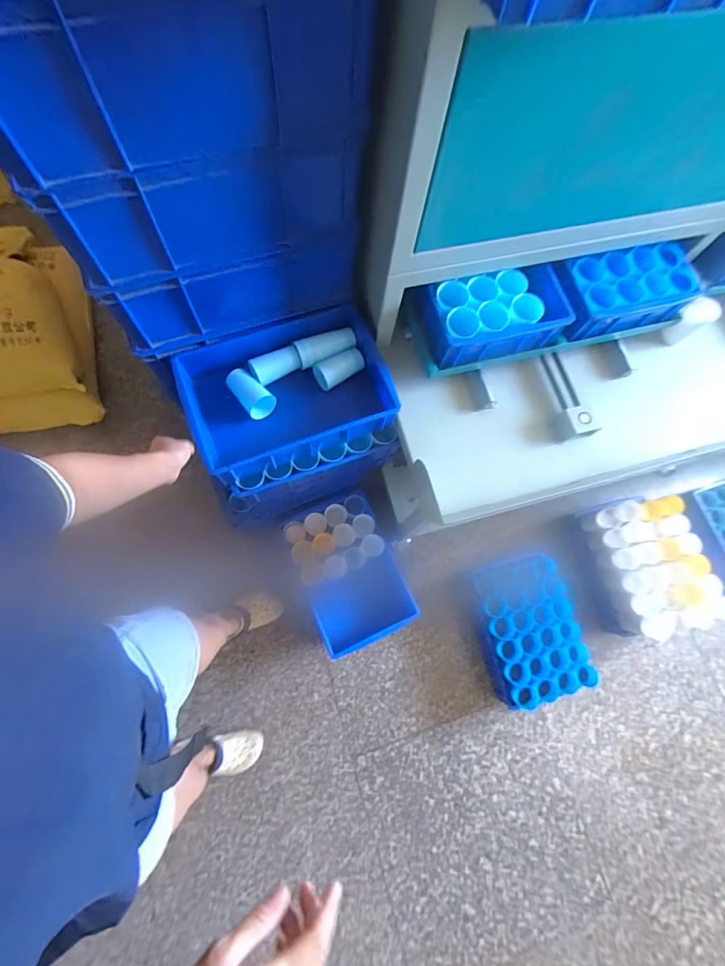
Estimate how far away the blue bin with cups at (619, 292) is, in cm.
88.5
